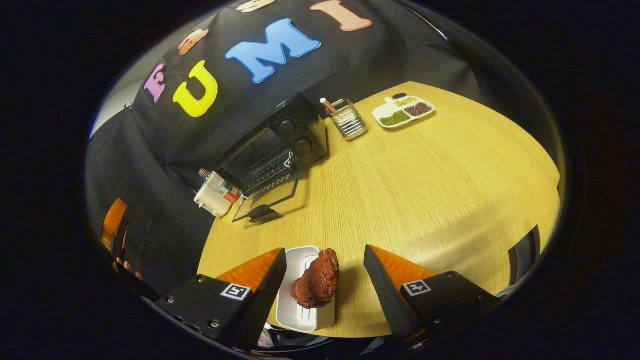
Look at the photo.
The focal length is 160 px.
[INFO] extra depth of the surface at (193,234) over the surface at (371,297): 74.6 cm.
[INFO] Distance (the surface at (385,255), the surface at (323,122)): 58.7 cm.
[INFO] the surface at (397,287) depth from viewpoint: 6.8 cm.
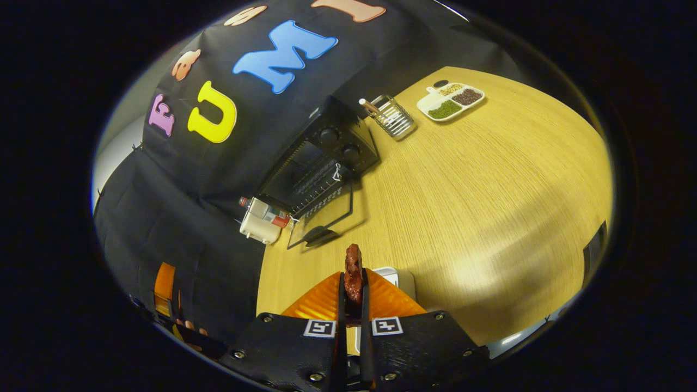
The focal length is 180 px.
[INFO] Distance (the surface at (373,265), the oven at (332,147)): 27.5 cm.
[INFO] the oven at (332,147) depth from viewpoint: 35.4 cm.
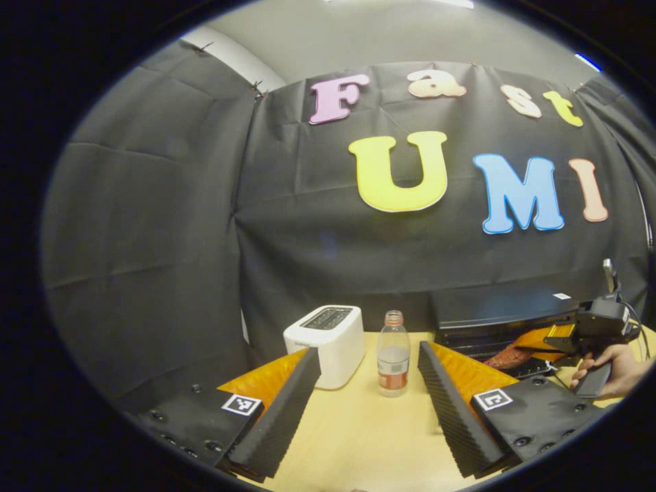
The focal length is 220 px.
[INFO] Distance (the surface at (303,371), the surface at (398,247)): 63.1 cm.
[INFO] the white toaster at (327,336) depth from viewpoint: 40.4 cm.
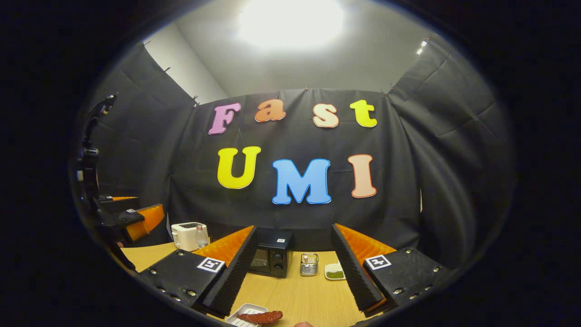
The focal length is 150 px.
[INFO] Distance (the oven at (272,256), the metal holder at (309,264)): 16.6 cm.
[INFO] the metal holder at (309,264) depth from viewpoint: 46.5 cm.
